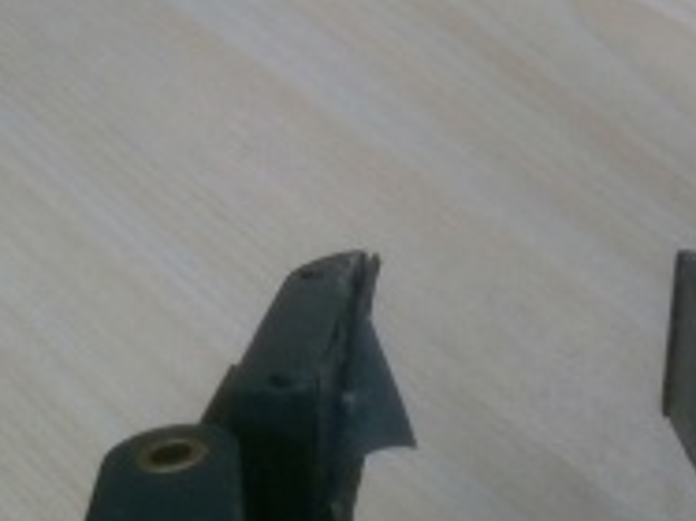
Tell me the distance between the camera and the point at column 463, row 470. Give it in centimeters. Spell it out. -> fifteen centimetres
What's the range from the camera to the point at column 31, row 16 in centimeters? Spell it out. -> twenty-one centimetres
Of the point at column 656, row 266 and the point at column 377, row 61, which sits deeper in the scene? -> the point at column 377, row 61
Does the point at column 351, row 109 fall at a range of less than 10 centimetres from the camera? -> no
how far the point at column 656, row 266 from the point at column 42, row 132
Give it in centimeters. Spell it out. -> fourteen centimetres
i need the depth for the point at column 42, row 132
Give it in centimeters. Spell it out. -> twenty centimetres
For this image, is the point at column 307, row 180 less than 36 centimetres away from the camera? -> yes
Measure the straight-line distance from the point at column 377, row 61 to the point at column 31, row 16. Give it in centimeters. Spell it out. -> nine centimetres
